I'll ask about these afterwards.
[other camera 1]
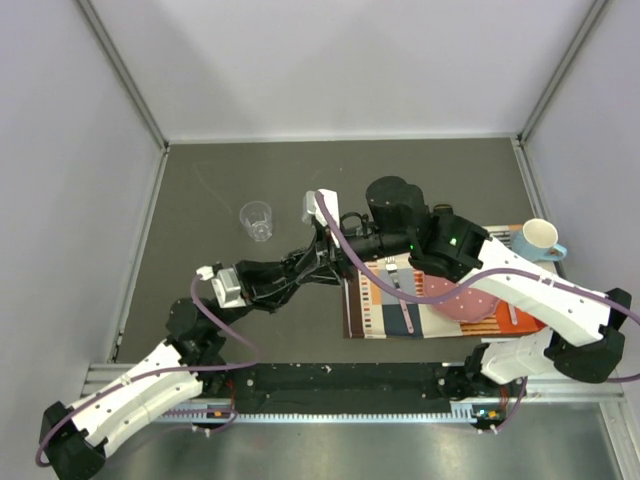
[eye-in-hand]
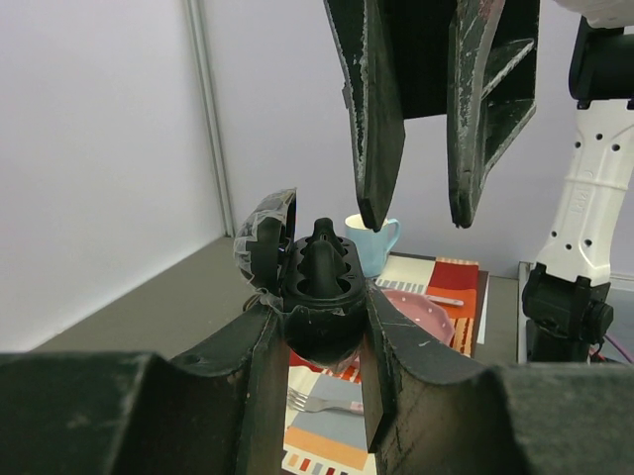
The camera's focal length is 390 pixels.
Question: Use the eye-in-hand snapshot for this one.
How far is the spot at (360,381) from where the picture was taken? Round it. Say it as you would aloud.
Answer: eight centimetres

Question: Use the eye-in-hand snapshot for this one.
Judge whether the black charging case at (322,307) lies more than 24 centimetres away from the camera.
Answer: no

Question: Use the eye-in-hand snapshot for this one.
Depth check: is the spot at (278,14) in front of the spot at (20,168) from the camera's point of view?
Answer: no

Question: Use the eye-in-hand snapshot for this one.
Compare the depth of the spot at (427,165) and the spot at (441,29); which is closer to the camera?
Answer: the spot at (441,29)

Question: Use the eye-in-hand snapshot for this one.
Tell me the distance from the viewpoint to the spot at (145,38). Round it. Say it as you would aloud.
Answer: seventy-seven centimetres

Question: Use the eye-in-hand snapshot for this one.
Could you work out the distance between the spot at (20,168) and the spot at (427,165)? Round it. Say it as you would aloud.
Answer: seventy-two centimetres

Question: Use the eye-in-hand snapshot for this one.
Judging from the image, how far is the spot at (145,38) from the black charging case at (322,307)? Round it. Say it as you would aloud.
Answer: eighty-seven centimetres

